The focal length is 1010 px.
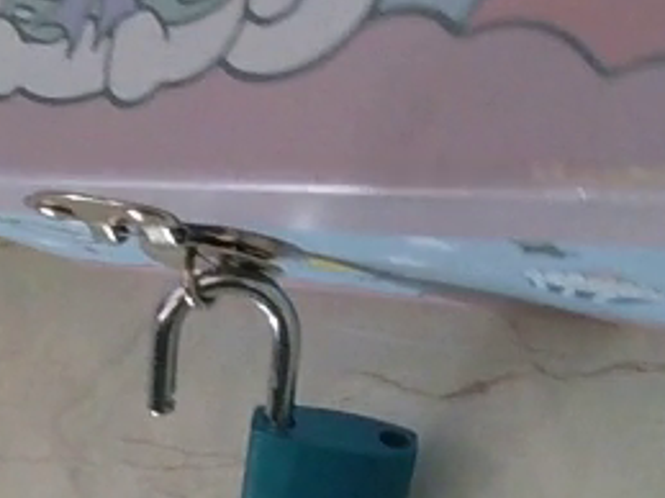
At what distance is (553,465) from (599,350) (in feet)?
0.060

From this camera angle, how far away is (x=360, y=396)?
170 mm

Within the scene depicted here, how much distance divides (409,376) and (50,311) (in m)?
0.092

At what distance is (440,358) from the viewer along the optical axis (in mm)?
164

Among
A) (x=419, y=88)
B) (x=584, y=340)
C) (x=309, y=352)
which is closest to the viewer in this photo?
(x=419, y=88)

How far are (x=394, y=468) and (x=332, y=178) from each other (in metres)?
0.065

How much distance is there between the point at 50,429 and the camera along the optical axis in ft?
0.687

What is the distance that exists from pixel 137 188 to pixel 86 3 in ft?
0.084

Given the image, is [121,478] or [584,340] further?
[121,478]

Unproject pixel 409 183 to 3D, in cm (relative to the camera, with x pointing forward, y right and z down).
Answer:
(8.9, 0.7, -0.6)

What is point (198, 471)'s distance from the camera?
184 millimetres

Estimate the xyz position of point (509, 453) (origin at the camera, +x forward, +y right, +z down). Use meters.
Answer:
(0.153, 0.026, 0.031)

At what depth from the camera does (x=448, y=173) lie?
0.087 meters

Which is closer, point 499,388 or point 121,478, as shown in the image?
point 499,388

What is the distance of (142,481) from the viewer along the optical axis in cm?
19.2

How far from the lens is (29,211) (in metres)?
0.142

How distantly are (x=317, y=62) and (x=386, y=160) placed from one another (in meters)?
0.014

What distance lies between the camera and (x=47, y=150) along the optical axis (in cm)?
11.8

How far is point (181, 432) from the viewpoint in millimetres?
189

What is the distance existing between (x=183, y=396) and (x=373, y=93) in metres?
0.111

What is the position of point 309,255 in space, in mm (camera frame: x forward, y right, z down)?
(129, -3, 1)

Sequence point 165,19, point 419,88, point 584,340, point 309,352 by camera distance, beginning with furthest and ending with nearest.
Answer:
point 309,352, point 584,340, point 165,19, point 419,88
